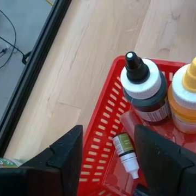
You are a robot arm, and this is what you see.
Between the dark-capped bottle located at (144,93) and the small green-labelled vial located at (125,155), the one more in the foreground is the dark-capped bottle.
The distance between the lens and the surface at (23,43) is one thousand eight hundred thirty-two millimetres.
In this image, the depth of the surface at (71,185) is roughly seventy-three millimetres.
The surface at (80,79) appears at a camera distance of two hundred sixty-five millimetres.
A straight line from the surface at (153,30) to the small green-labelled vial located at (125,155) would be one hundred sixty-nine millimetres long.
The estimated distance from the dark-capped bottle located at (144,93) to the surface at (71,185) is seventy-five millimetres.
